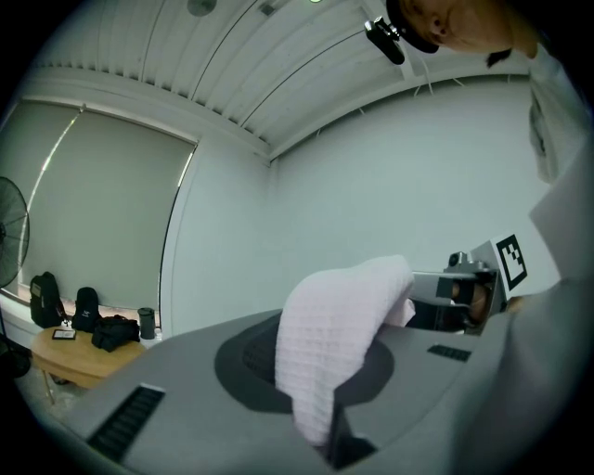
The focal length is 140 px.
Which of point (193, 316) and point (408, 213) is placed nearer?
point (408, 213)

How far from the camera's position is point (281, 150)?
1711 millimetres

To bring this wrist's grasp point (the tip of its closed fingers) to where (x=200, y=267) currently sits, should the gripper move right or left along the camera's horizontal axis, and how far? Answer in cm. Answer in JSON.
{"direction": "left", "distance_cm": 91.6}

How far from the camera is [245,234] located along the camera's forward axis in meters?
1.539

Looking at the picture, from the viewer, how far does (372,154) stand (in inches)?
39.26

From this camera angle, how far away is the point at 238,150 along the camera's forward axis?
1550 mm

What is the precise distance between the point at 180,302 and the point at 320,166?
187.2 cm

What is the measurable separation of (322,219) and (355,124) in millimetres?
1060

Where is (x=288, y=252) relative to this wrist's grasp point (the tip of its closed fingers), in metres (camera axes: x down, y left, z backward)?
(0.108, 0.105, -1.313)

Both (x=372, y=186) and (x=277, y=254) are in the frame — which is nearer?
(x=372, y=186)

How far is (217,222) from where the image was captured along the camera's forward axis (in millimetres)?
1315

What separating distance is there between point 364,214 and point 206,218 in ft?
4.647

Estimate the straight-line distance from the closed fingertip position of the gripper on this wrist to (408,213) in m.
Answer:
1.003

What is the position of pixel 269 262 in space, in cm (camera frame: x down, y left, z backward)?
(29.0, 32.4, -158.8)

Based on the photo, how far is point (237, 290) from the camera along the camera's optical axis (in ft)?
4.520

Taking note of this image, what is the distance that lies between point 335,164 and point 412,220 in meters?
0.851

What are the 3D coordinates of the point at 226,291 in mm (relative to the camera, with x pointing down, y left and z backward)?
(562, 724, -1295)

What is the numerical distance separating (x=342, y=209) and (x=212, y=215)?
1.244 metres

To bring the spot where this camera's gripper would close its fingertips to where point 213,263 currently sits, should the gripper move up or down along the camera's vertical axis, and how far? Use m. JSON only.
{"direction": "down", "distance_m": 0.208}

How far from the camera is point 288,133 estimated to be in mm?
1600

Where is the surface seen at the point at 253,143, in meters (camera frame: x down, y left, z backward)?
(-1.259, 0.585, -1.626)

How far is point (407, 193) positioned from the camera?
79.1cm

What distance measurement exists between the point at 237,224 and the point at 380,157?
1524 millimetres

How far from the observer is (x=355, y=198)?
1050mm

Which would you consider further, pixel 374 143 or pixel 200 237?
pixel 200 237

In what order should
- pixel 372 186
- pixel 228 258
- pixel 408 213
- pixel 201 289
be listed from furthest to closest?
pixel 228 258 > pixel 201 289 > pixel 372 186 > pixel 408 213

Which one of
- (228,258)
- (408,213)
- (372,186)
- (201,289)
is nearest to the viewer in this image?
(408,213)
